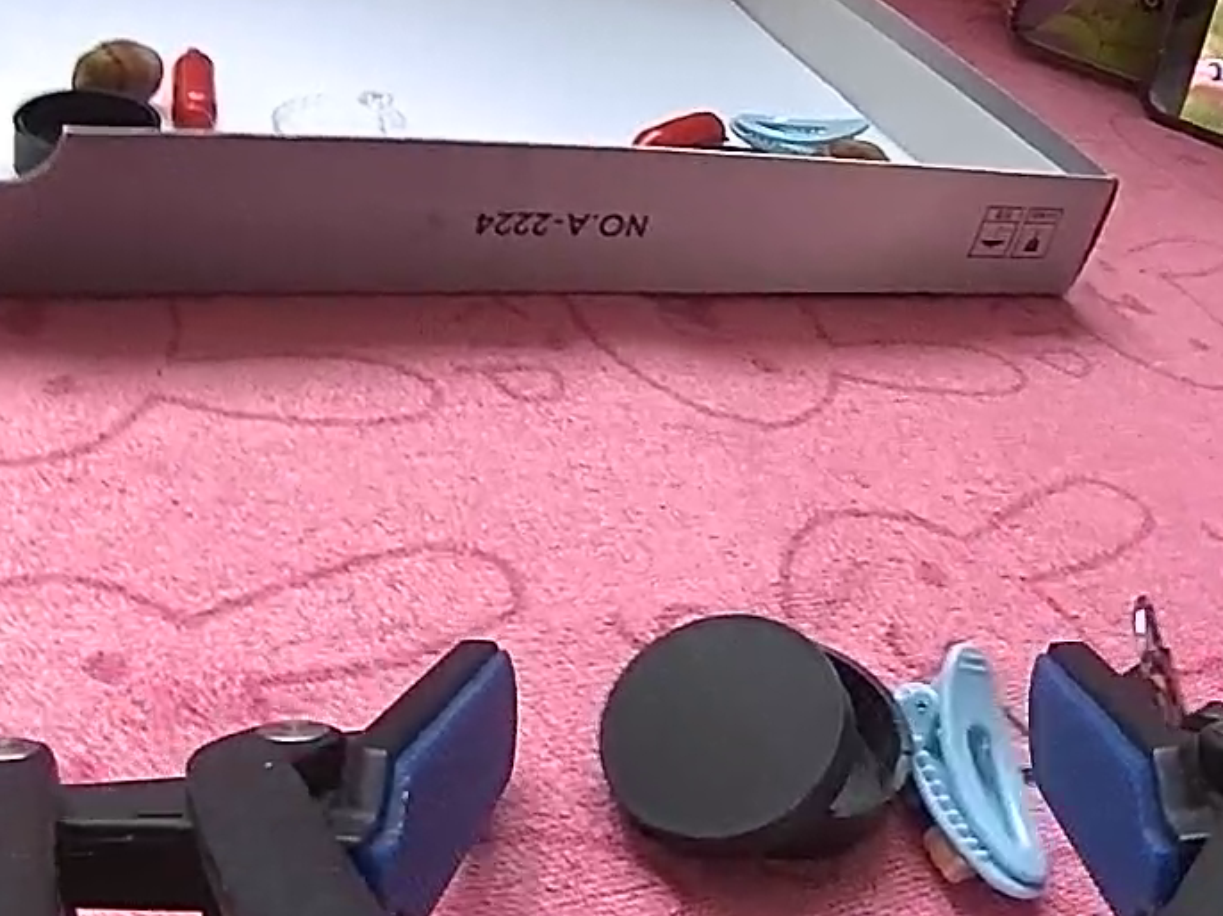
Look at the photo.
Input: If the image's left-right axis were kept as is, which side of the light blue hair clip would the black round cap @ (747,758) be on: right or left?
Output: Left
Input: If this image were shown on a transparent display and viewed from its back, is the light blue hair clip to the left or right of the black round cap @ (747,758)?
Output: Left
